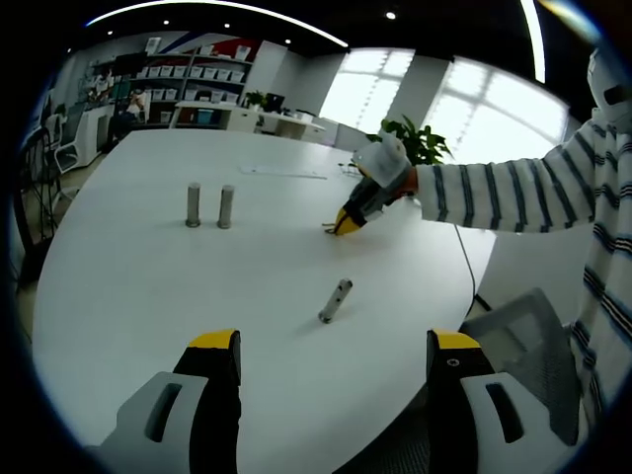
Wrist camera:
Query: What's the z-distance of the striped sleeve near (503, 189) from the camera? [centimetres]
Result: approximately 26.3 centimetres
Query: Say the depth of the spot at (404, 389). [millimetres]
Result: approximately 184 millimetres
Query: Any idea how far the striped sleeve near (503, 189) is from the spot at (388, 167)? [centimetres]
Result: approximately 21.7 centimetres
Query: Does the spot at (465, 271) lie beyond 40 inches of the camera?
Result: nope
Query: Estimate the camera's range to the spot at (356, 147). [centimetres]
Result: approximately 173.7 centimetres
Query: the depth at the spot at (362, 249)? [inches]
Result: approximately 15.5 inches
